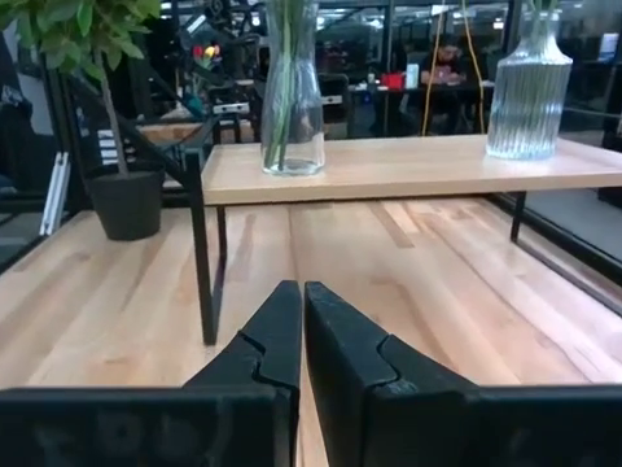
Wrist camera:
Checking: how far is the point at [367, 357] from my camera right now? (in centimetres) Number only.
6.8

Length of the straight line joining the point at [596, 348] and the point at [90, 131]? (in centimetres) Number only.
73.7

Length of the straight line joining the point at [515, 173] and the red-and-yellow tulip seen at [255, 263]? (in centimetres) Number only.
not in view

